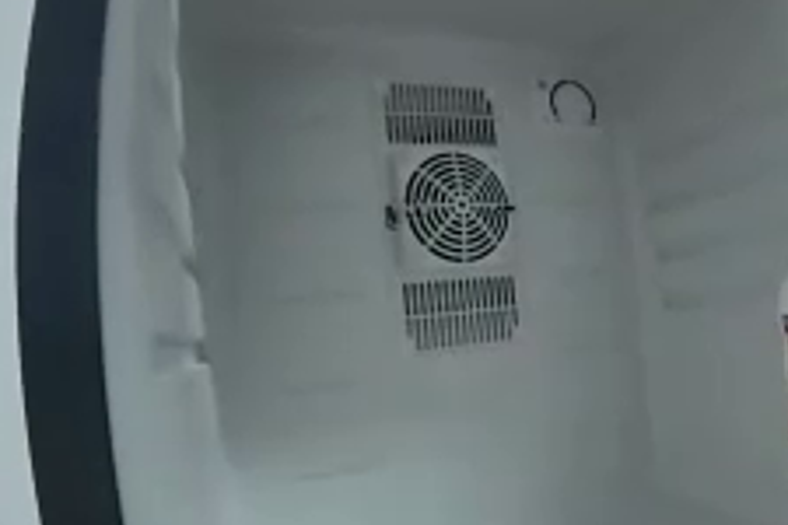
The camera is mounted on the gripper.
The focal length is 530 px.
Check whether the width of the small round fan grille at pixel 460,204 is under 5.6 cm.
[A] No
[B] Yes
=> A
